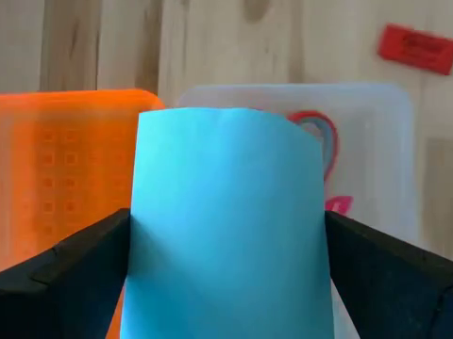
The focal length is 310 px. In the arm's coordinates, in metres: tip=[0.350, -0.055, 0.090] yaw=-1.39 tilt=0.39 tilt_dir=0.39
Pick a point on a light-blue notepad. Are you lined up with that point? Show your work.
Light-blue notepad: pixel (226, 221)
Spot straight below the gripper: (233, 225)
Offset right in the image ≈ -0.002 m
Offset up in the image ≈ 0.004 m
Image right, in the arm's axes = (cos(yaw), sin(yaw)) = (cos(-1.39), sin(-1.39)) = (0.180, -0.984)
Image up, in the arm's axes = (-sin(yaw), cos(yaw)) = (0.984, 0.180)
Move = offset right × image right + offset up × image up = -0.002 × (0.180, -0.984) + 0.004 × (0.984, 0.180) = (0.004, 0.003) m
Goal = tip + move = (0.350, -0.055) + (0.004, 0.003) = (0.354, -0.052) m
Distance to move = √(0.004² + 0.003²) = 0.005 m
Lined up (within 0.02 m)? 0.005 < 0.02, so yes
